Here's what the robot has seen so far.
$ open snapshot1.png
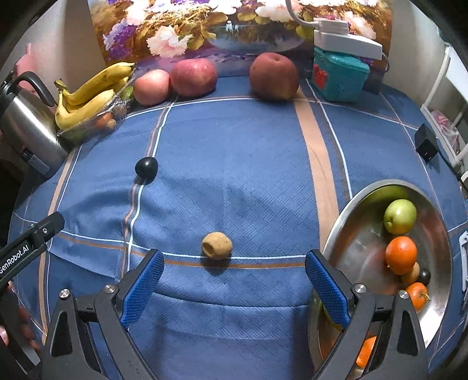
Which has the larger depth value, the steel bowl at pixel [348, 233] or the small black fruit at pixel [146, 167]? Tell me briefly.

The small black fruit.

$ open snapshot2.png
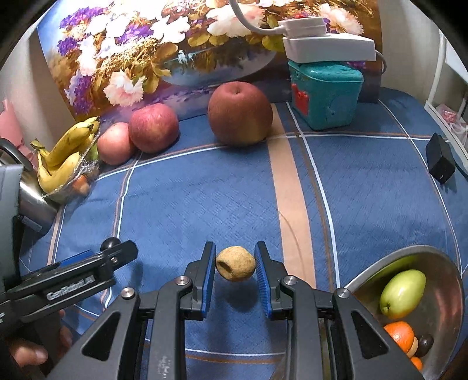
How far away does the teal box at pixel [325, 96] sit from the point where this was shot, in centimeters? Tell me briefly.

Estimated at 15.8 cm.

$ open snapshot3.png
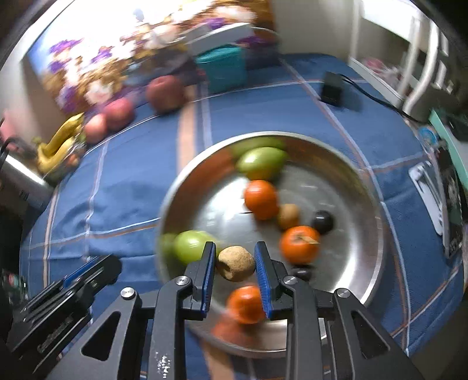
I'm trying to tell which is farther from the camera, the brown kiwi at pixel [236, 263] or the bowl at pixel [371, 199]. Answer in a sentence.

The bowl is further.

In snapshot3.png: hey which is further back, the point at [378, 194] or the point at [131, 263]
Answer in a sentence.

The point at [131, 263] is deeper.

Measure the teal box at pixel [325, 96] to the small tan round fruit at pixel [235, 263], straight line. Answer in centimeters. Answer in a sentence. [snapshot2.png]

I get 19.4 cm.

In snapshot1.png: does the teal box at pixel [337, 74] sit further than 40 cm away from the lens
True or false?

False

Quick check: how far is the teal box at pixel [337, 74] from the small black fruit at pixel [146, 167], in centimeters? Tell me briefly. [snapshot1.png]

Around 29.9 cm.

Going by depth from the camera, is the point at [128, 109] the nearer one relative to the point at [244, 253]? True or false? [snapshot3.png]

False

